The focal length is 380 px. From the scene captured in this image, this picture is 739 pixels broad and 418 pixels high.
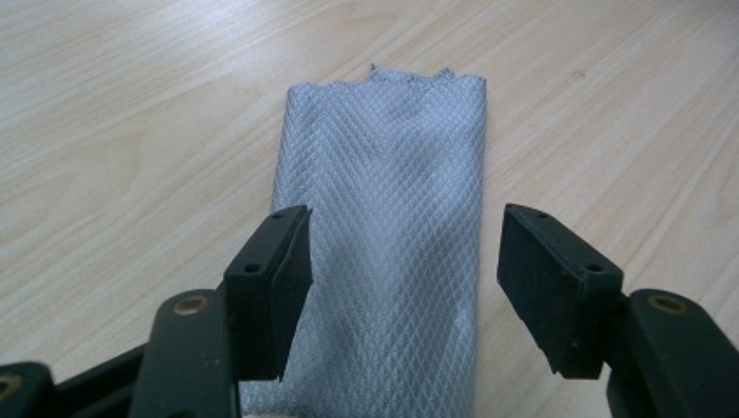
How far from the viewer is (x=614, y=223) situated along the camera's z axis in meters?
0.144

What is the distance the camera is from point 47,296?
0.128 meters

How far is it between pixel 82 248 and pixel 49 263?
0.011 meters

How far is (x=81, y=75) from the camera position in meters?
0.172

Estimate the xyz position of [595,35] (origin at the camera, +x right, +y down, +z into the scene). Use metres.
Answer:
(0.114, -0.088, 0.189)

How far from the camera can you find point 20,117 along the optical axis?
0.161 metres

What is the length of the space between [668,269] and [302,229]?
0.134m

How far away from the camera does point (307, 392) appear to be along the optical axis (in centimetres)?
10.9

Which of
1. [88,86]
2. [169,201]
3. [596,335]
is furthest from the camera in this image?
[88,86]

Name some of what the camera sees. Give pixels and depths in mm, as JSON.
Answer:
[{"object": "cloth", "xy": [384, 244], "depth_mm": 123}]

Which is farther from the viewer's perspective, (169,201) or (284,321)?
(169,201)

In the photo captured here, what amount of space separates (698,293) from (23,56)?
0.981ft

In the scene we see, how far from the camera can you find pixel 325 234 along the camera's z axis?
5.05 inches

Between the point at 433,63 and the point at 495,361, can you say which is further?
the point at 433,63

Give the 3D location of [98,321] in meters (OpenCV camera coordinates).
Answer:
(-0.090, 0.037, 0.125)

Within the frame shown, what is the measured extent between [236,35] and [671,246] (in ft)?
0.686

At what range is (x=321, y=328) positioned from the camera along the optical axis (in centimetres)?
11.6

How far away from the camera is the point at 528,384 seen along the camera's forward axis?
0.391ft
